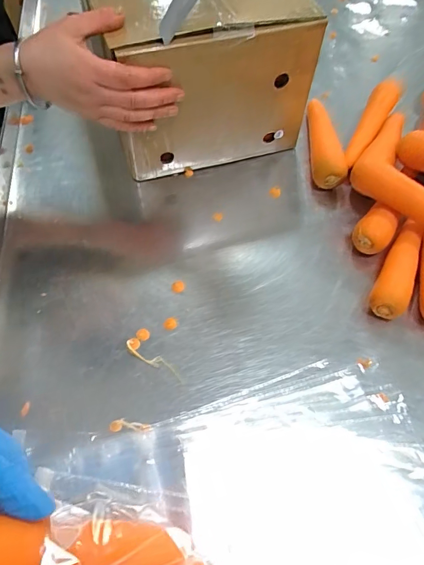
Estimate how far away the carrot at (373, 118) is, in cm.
58.3
